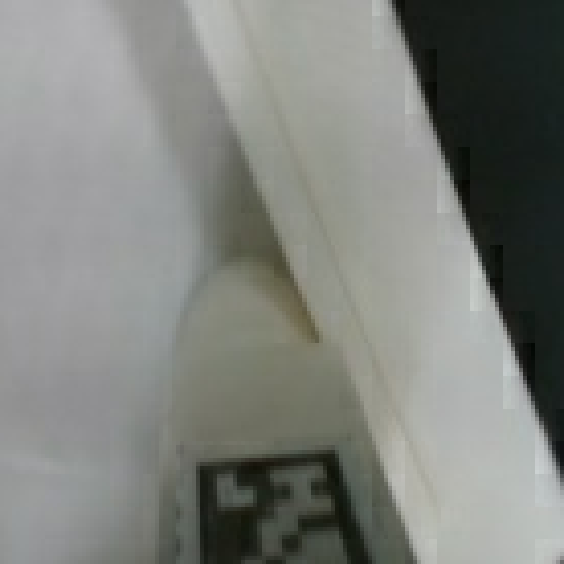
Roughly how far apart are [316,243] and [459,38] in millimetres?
46

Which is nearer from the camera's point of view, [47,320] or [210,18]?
[210,18]

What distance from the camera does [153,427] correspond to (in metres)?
0.14

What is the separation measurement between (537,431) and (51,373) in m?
0.10

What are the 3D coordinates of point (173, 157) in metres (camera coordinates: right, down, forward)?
(-0.022, -0.015, 0.133)

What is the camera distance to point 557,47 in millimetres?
138

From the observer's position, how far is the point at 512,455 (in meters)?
0.12

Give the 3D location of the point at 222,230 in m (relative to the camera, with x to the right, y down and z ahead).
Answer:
(-0.013, -0.006, 0.136)

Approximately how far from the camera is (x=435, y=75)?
0.14m

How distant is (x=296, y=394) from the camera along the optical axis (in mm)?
92

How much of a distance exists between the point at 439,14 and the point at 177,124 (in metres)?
0.06

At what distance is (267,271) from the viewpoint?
13.3cm

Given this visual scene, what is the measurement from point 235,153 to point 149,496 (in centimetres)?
4.8

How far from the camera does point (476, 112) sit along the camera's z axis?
0.456 ft

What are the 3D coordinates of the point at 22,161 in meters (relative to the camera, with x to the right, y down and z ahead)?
(-0.053, -0.014, 0.130)

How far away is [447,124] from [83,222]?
77 millimetres

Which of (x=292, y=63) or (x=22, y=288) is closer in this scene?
(x=292, y=63)

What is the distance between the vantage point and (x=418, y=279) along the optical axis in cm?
11.5

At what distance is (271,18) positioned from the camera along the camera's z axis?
105 millimetres

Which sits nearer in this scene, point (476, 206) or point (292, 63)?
point (292, 63)

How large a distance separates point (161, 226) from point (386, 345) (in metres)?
0.05
